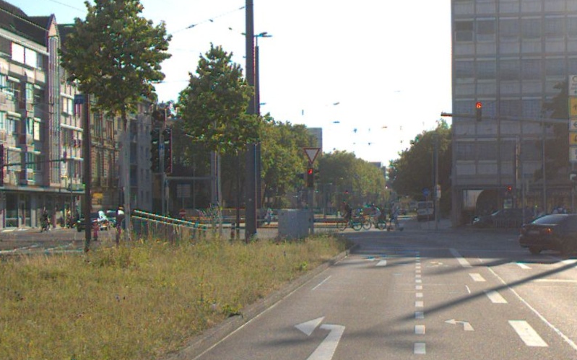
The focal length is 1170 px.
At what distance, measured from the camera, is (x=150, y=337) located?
1094 centimetres

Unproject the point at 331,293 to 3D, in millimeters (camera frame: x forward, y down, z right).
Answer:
(20637, 1923, 763)

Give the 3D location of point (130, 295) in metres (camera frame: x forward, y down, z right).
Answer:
(16.84, 1.58, -2.26)

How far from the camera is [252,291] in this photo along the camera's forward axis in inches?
709

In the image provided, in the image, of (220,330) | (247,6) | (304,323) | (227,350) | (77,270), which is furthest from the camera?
(247,6)

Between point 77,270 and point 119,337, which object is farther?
point 77,270

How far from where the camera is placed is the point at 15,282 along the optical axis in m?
16.3

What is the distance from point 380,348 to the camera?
1273 centimetres

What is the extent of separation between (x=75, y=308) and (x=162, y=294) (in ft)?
8.81

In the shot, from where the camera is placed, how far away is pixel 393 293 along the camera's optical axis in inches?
813

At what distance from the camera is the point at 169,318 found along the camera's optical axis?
13.7 m

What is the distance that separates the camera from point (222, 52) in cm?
3161

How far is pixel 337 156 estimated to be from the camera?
167ft

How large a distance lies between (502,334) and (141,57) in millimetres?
9755

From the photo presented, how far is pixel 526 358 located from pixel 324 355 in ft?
6.86

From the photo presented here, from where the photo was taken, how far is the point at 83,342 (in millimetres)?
11510

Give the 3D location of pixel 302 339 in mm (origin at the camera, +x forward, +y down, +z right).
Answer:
(13566, 1773, 162)

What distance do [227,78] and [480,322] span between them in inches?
659

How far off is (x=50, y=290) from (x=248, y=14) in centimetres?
2434

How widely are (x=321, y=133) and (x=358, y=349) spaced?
3880 centimetres

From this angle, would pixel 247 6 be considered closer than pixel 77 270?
No

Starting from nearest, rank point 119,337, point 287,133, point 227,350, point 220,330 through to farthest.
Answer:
point 119,337
point 227,350
point 220,330
point 287,133

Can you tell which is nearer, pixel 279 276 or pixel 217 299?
pixel 217 299
